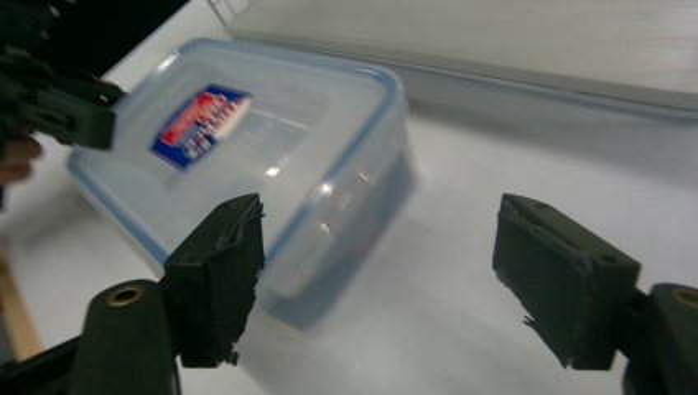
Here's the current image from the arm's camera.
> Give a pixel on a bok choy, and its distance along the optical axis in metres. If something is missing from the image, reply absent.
absent
> Where in the image do you see the container, and how far from the camera (in metres)? If something is missing from the image, reply absent.
(246, 155), 0.159 metres
> So how far away from us is the point at (537, 155) in this picture? Use a full sentence.
Seen from the camera, the point at (537, 155) lies at a depth of 0.187 metres.
